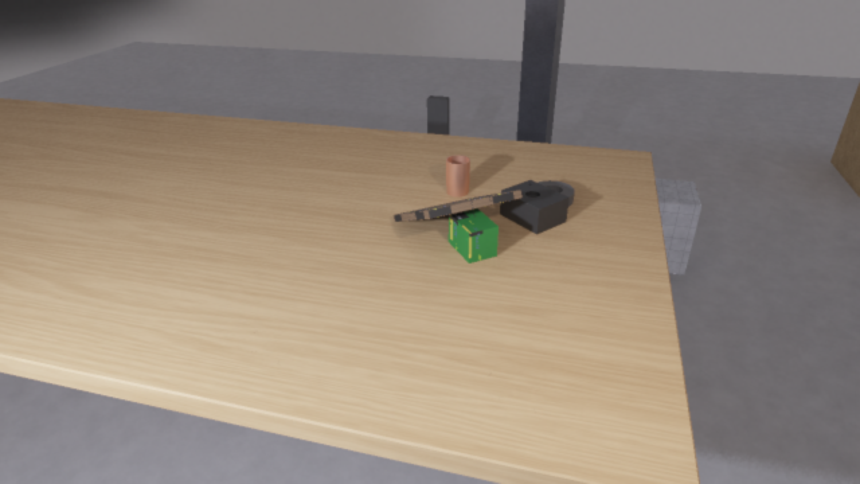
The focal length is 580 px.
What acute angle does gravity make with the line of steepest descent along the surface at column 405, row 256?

90 deg.

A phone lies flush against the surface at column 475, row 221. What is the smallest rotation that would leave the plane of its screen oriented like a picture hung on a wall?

90 deg.

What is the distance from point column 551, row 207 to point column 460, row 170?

6.9 inches.

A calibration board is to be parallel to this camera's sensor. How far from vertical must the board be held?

31 deg.

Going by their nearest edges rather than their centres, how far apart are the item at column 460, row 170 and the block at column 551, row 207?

3.4 inches.

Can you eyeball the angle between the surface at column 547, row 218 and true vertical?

0 deg.

